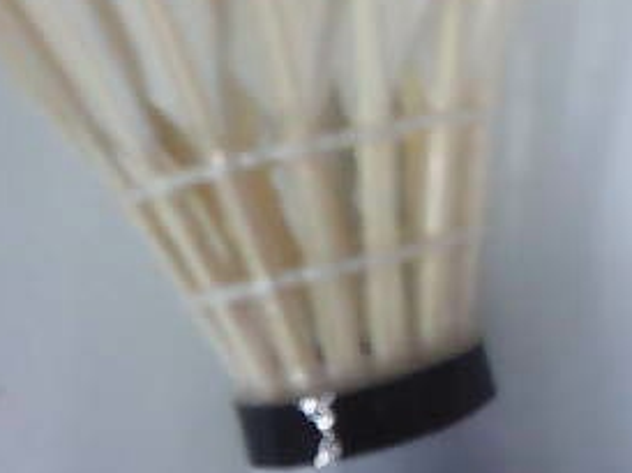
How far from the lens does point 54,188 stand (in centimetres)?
13.7

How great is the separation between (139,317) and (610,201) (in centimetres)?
5.8

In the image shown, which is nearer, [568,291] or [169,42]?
[169,42]

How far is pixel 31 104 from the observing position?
0.139m

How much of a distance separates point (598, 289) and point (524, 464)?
0.022 meters

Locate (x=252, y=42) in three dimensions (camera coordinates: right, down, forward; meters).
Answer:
(-0.005, -0.015, 0.082)

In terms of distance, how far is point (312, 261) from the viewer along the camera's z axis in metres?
0.095

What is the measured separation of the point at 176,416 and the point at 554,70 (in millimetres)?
61

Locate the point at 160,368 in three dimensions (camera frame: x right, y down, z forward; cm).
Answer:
(-1.8, 1.5, 13.1)

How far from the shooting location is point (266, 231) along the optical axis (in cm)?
9.2

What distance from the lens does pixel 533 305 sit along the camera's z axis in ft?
0.399

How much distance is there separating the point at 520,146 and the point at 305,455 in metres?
0.045

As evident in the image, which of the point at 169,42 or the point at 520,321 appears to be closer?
the point at 169,42

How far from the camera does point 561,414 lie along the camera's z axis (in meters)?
0.120

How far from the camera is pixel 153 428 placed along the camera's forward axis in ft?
0.427

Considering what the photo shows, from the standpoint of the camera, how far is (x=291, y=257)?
0.311ft

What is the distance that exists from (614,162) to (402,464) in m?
0.045

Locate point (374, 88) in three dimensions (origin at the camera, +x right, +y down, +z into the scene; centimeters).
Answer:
(0.5, -1.2, 8.3)

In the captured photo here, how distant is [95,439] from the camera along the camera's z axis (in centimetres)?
13.1

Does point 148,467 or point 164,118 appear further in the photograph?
point 148,467
